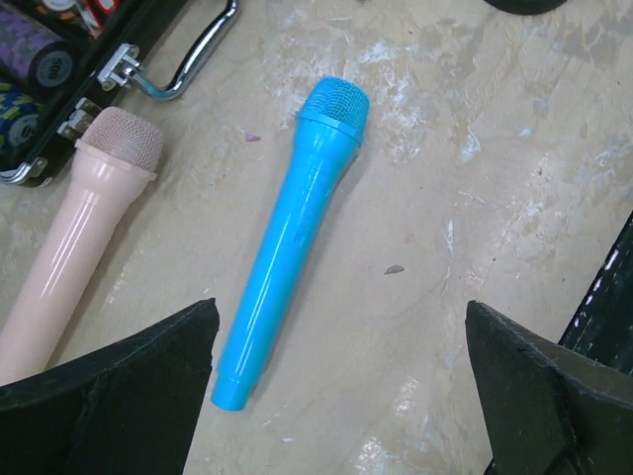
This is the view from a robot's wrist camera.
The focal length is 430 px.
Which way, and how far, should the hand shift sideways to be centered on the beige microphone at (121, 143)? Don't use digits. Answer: left: fourteen centimetres
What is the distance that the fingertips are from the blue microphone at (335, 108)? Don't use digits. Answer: seventeen centimetres
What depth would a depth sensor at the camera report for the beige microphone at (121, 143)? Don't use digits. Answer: twenty-six centimetres
